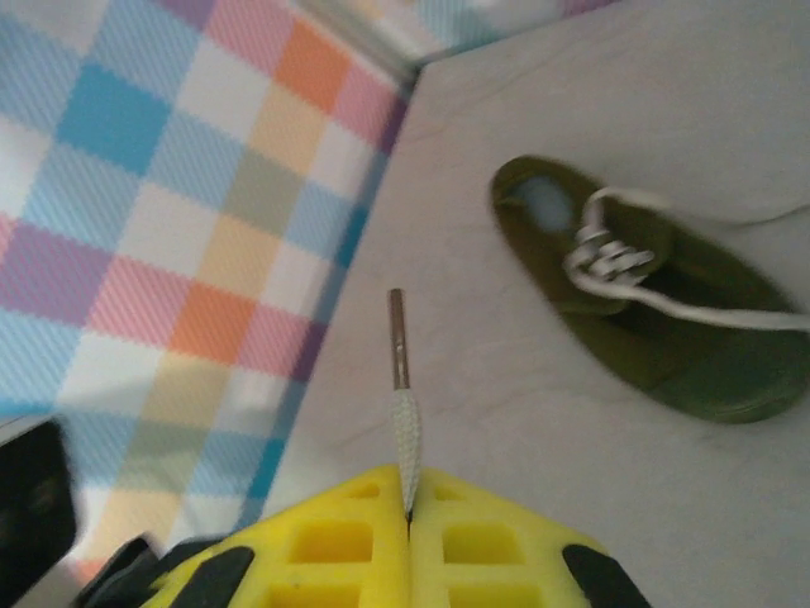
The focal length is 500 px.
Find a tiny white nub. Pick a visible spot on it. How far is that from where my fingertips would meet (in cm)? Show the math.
Where the fingertips would meet: pixel (407, 493), depth ~ 9.3 cm
Tiny white nub: pixel (406, 408), depth ~ 8.0 cm
Forward = object depth - fingertip depth = 8.0 - 9.3 = -1.3 cm
Right of the fingertips ~ 0.0 cm
Down from the fingertips ~ -1.9 cm
Straight-line distance = sqrt(forward**2 + right**2 + down**2) = sqrt((-1.3)**2 + 0.0**2 + (-1.9)**2) = 2.3 cm
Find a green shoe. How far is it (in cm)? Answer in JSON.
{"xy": [685, 322], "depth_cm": 28.8}
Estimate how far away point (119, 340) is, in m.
0.551
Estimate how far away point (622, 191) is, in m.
0.322
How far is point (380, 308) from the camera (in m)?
0.574
